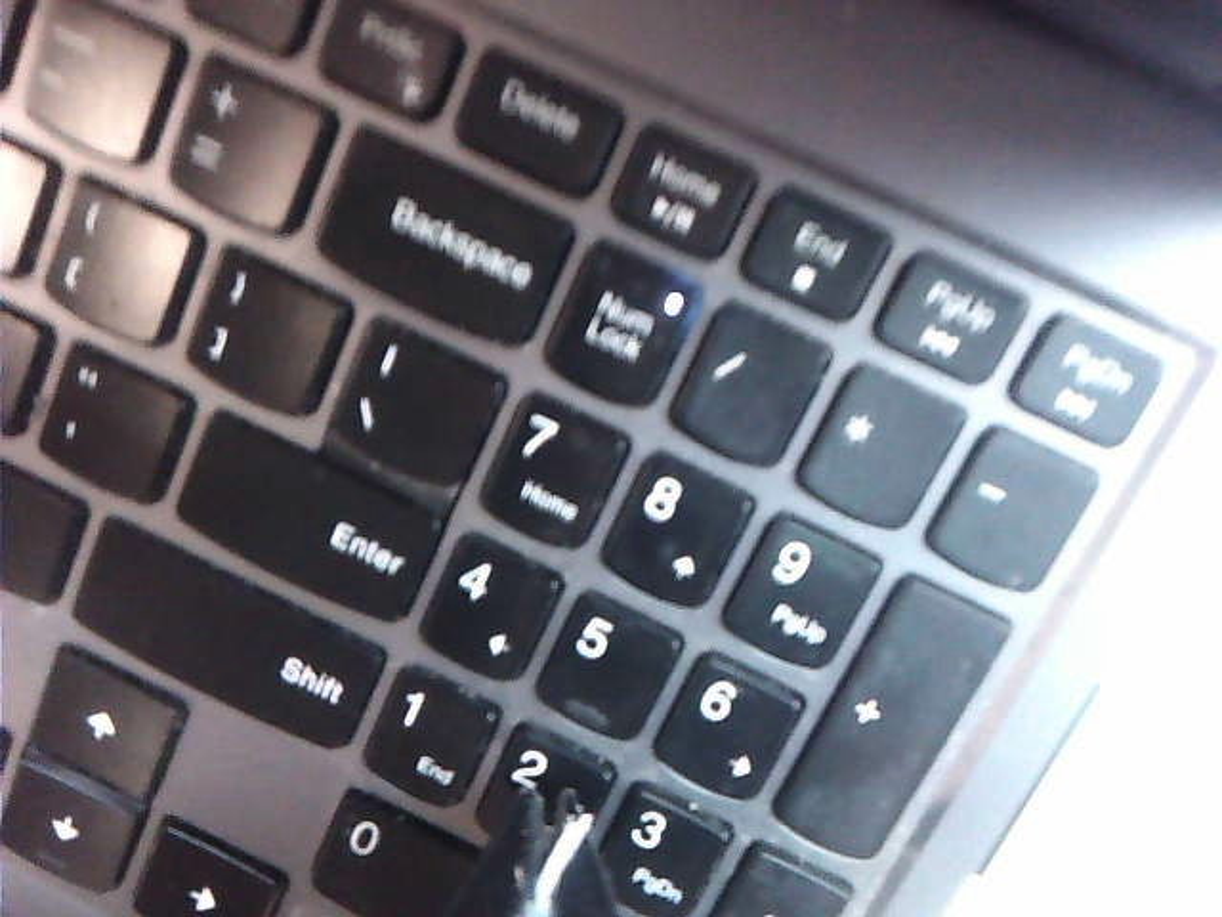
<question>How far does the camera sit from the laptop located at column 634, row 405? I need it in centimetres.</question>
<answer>9.5 centimetres</answer>
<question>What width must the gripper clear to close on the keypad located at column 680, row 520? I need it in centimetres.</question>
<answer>1.3 centimetres</answer>
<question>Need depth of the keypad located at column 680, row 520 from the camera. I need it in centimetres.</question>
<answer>9.7 centimetres</answer>
